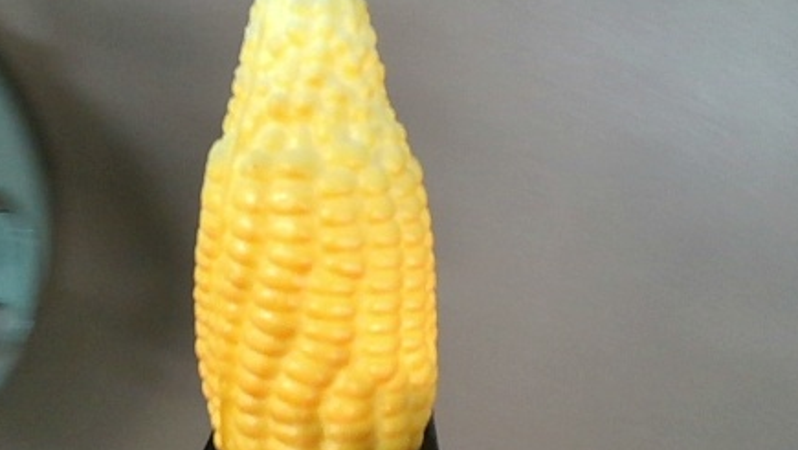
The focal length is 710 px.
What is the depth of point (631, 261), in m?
0.333
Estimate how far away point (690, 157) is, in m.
0.320
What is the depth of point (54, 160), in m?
0.356
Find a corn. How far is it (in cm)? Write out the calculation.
Pixel: (316, 267)
Edges: (195, 274), (433, 274)
Apparent size = 433 - 195 = 238 px
Physical size ≈ 4.2 cm
Distance = focal length · physical size / apparent size = 710 · 4.2 / 238 = 12.5 cm
